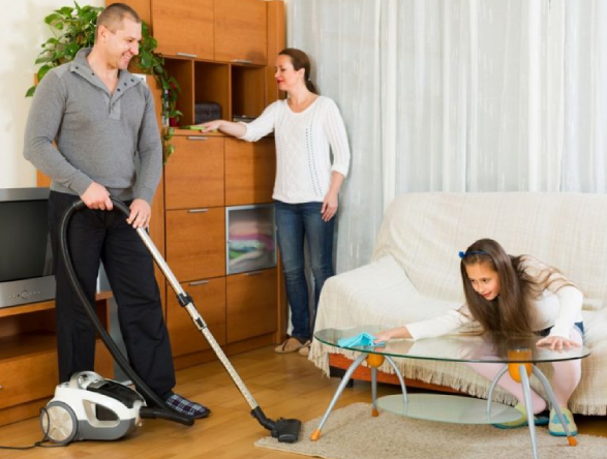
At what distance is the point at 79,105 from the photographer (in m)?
3.38

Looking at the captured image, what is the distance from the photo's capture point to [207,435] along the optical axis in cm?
334

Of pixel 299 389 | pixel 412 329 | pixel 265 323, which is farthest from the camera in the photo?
pixel 265 323

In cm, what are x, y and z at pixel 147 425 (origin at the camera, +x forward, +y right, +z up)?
(350, -61, -76)

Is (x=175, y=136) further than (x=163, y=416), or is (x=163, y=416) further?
(x=175, y=136)

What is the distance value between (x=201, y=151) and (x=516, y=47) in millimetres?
1604

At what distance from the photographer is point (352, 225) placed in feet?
15.9

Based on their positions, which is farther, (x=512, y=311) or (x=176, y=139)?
(x=176, y=139)

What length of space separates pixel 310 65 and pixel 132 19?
166cm

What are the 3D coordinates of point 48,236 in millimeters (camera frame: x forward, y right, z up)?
(3733, -1060, -28)

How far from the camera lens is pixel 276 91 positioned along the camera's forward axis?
16.5ft

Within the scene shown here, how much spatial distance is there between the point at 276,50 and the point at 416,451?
2669 millimetres

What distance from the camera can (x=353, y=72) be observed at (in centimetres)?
480

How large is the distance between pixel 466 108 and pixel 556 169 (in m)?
0.55

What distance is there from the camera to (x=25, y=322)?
398cm

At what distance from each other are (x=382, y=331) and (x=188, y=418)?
0.82 meters

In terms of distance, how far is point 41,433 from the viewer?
3.40 metres

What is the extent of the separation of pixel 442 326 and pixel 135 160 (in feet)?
5.02

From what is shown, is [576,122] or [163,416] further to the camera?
[576,122]

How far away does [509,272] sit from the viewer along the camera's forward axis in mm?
3096

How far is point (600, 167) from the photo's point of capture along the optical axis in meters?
4.04

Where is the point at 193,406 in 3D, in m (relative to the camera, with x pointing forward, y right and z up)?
(3.58, -0.44, -0.71)

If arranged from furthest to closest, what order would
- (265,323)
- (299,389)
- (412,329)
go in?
1. (265,323)
2. (299,389)
3. (412,329)
